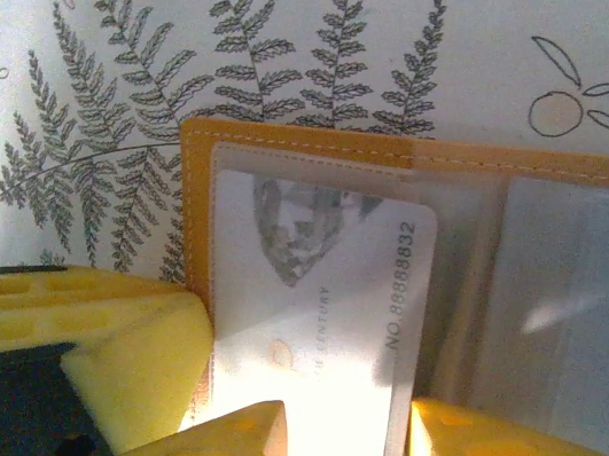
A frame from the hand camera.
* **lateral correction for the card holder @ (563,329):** right
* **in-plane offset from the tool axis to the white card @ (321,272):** left 0.2 in, up 1.1 in
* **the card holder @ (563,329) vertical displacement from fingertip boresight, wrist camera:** up 0.9 in
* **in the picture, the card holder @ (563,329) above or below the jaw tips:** above
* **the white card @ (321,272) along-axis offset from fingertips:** 0.6 in
